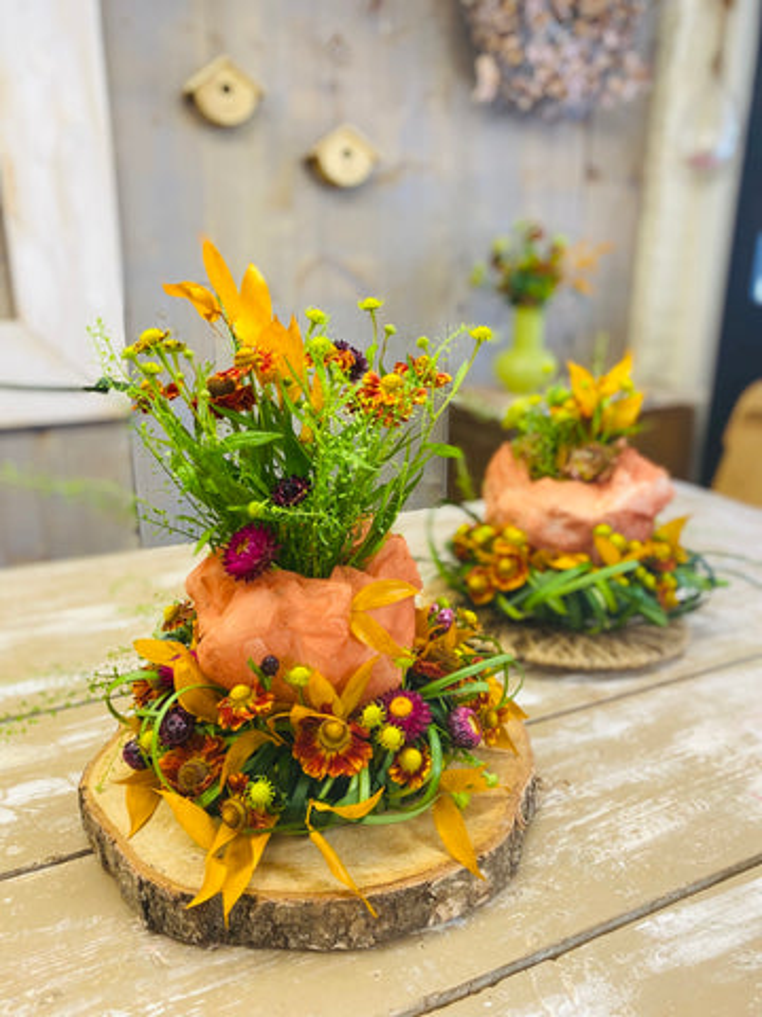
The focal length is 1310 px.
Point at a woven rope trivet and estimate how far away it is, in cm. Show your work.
Location: (593, 647)
Opposite edges: (500, 643), (684, 647)
Size in pixels = √((684 - 500)² + (647 - 643)²) = 184 px
Real size ≈ 16.1 cm
Distance from the camera = focal length × real size / size in pixels = 1310 × 16.1 / 184 = 114.6 cm
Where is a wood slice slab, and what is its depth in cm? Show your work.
Location: (301, 869)
Opposite edges: (106, 869), (517, 857)
Size in pixels = √((517 - 106)² + (869 - 857)²) = 411 px
Real size ≈ 26.0 cm
Distance from the camera = focal length × real size / size in pixels = 1310 × 26.0 / 411 = 82.9 cm
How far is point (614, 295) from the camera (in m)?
2.662
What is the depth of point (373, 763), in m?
0.860
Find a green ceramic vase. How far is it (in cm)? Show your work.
Location: (525, 354)
Opposite edges: (523, 393), (532, 308)
Size in pixels = √((532 - 523)² + (393 - 308)²) = 85 px
Real size ≈ 15.2 cm
Distance from the camera = focal length × real size / size in pixels = 1310 × 15.2 / 85 = 234.3 cm
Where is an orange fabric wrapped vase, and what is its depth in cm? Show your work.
Location: (299, 621)
Opposite edges: (200, 628), (413, 613)
Size in pixels = √((413 - 200)² + (628 - 613)²) = 214 px
Real size ≈ 13.9 cm
Distance from the camera = focal length × real size / size in pixels = 1310 × 13.9 / 214 = 85.1 cm
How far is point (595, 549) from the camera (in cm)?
115.7
